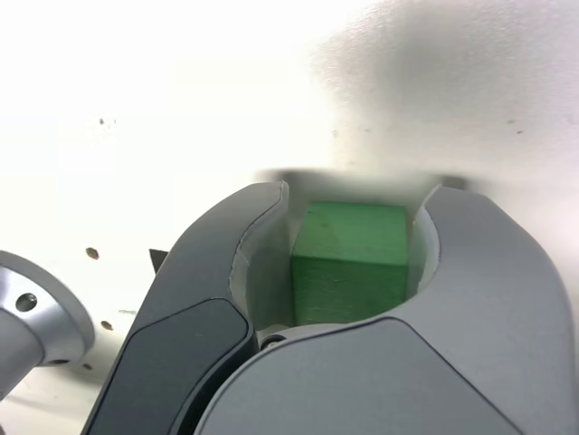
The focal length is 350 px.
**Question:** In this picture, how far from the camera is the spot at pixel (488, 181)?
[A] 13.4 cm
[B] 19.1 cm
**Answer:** [A] 13.4 cm

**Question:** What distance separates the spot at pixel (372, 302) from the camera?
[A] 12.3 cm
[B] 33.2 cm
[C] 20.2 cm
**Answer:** [A] 12.3 cm

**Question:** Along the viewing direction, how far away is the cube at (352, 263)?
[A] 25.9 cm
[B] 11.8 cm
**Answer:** [B] 11.8 cm

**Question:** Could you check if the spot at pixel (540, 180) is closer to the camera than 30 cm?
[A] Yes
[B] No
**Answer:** [A] Yes

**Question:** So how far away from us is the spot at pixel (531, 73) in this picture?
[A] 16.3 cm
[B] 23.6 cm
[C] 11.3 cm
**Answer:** [C] 11.3 cm

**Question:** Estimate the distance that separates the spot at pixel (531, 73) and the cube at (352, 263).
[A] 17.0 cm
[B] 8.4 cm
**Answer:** [B] 8.4 cm

